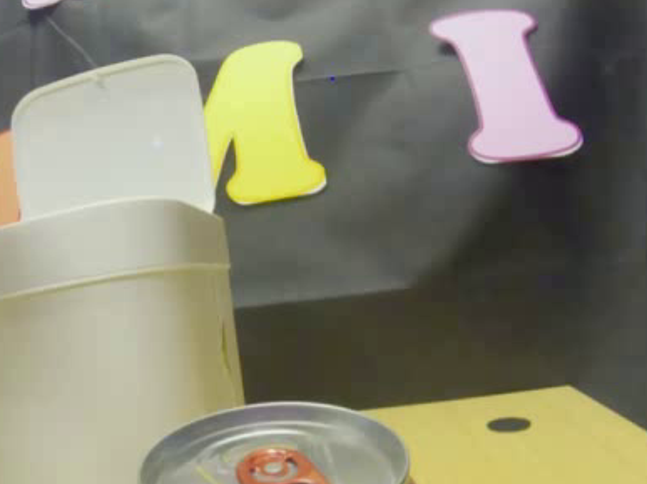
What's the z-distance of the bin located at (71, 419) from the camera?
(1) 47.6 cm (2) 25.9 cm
2
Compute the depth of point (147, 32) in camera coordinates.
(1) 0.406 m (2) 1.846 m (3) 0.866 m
3
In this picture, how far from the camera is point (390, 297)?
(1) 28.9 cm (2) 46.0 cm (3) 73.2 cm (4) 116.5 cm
3
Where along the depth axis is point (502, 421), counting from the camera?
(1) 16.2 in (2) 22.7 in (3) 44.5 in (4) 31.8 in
2
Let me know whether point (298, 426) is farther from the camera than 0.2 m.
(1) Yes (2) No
2
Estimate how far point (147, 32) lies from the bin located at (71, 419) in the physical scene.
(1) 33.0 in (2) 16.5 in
1
